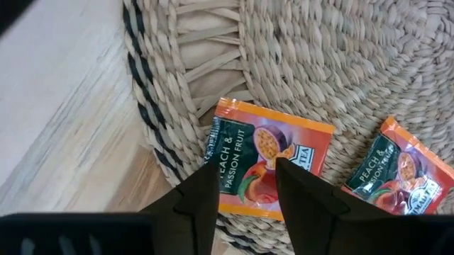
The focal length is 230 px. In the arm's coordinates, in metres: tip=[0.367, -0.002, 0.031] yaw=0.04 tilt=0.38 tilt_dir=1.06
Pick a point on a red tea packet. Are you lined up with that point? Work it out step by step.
Red tea packet: at (266, 166)
Spot straight below the gripper: (238, 162)
Gap right in the picture ~ 0.017 m
Gap up in the picture ~ -0.003 m
Picture right, in the arm's axes = (cos(yaw), sin(yaw)) = (cos(0.04), sin(0.04)) = (0.999, 0.040)
Picture up, in the arm's axes = (-sin(yaw), cos(yaw)) = (-0.040, 0.999)
Move = gap right * picture right + gap up * picture up = 0.017 * (0.999, 0.040) + (-0.003) * (-0.040, 0.999) = (0.017, -0.002) m
Goal = tip + move = (0.367, -0.002) + (0.017, -0.002) = (0.384, -0.004) m
Distance to move = sqrt(0.017**2 + (-0.002)**2) = 0.017 m
Lined up (within 0.02 m)? 0.017 < 0.02, so yes
